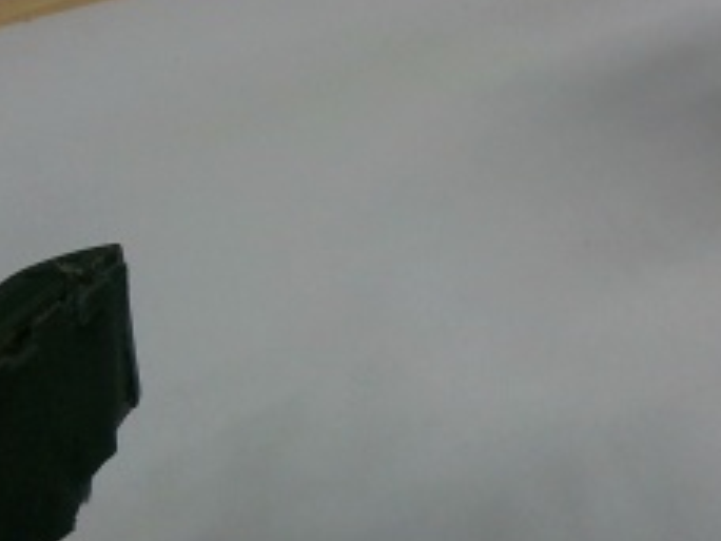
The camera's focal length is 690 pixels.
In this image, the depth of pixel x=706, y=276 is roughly 0.21 m.
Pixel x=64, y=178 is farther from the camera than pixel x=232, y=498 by 0.09 m.
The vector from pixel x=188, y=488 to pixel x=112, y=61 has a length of 0.22 m.
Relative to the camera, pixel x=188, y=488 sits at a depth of 0.17 m.
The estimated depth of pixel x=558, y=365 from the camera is 0.19 m.
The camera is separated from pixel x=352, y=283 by 0.22 m.
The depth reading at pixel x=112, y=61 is 0.32 m.
